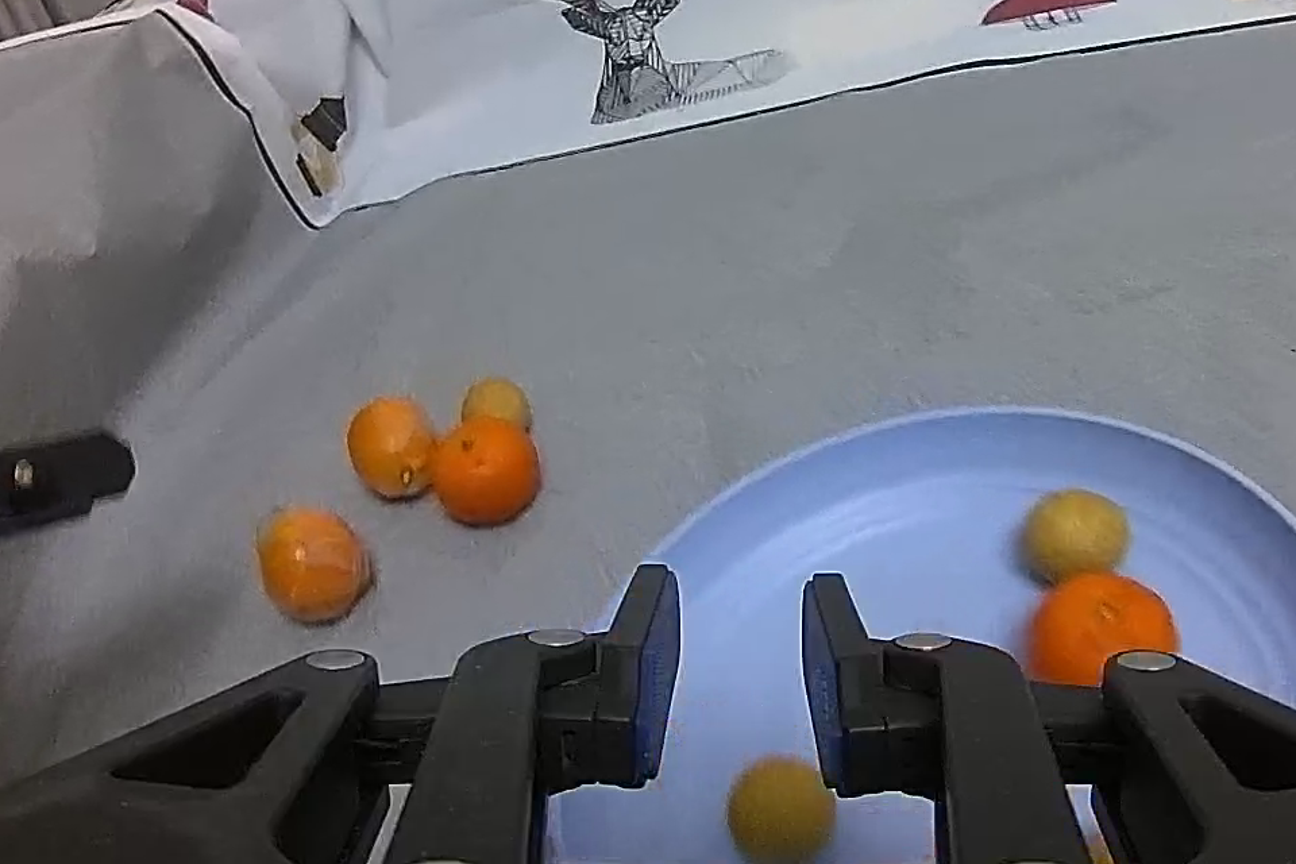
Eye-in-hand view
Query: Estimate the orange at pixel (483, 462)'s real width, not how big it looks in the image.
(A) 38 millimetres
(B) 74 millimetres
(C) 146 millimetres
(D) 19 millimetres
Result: (A) 38 millimetres
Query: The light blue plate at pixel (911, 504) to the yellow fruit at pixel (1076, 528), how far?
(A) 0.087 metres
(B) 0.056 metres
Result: (B) 0.056 metres
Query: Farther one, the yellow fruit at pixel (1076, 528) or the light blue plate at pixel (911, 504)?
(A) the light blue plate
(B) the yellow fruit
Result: (A) the light blue plate
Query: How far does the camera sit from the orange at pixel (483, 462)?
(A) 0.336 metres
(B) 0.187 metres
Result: (A) 0.336 metres
